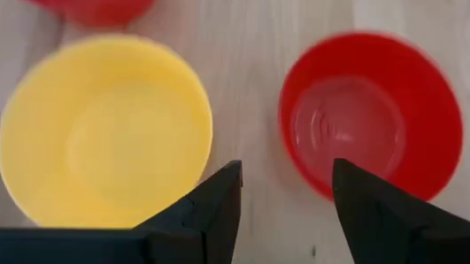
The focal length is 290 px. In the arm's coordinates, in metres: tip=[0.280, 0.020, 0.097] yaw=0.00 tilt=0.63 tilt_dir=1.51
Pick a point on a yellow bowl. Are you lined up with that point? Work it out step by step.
Yellow bowl: pixel (105, 137)
Going straight down, the gripper lands at: (265, 186)
Error right in the image ≈ -0.114 m
Error up in the image ≈ 0.032 m
Image right, in the arm's axes = (cos(yaw), sin(yaw)) = (cos(0.00), sin(0.00)) = (1.000, 0.000)
Image up, in the arm's axes = (-sin(yaw), cos(yaw)) = (0.000, 1.000)
Move = error right * image right + error up * image up = -0.114 * (1.000, 0.000) + 0.032 * (0.000, 1.000) = (-0.114, 0.032) m
Target = tip + move = (0.280, 0.020) + (-0.114, 0.032) = (0.166, 0.052) m
Distance to move = sqrt((-0.114)^2 + 0.032^2) = 0.118 m
Lined up (within 0.02 m)? 0.118 >= 0.02, so no
